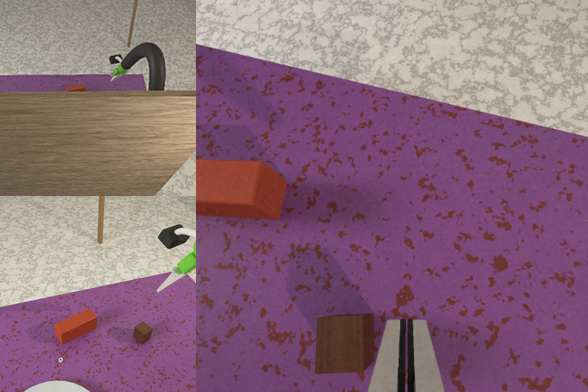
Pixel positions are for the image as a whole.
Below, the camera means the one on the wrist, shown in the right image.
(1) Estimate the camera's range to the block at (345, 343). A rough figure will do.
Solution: 21 cm.
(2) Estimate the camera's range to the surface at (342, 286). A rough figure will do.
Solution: 27 cm.
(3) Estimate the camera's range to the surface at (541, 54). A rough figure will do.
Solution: 122 cm.
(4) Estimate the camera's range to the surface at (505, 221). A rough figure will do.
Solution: 27 cm.
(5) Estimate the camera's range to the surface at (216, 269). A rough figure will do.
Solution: 29 cm.
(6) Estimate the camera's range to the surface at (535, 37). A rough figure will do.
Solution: 126 cm.
